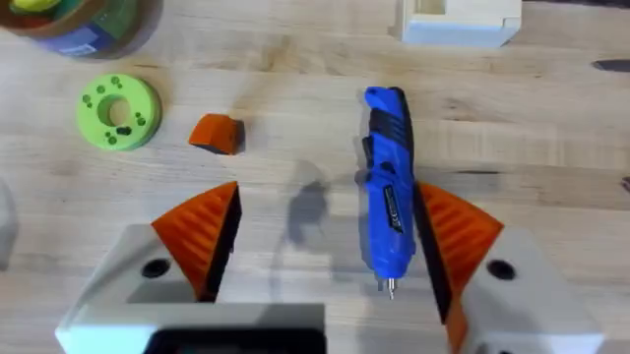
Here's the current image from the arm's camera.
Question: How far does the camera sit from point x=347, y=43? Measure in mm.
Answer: 424 mm.

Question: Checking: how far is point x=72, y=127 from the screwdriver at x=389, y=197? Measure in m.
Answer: 0.377 m.

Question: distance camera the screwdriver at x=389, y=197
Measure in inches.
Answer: 14.5 in.

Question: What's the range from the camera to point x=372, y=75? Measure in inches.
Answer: 16.6 in.

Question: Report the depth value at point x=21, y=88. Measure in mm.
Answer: 430 mm.

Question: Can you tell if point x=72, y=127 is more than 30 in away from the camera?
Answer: Nope.

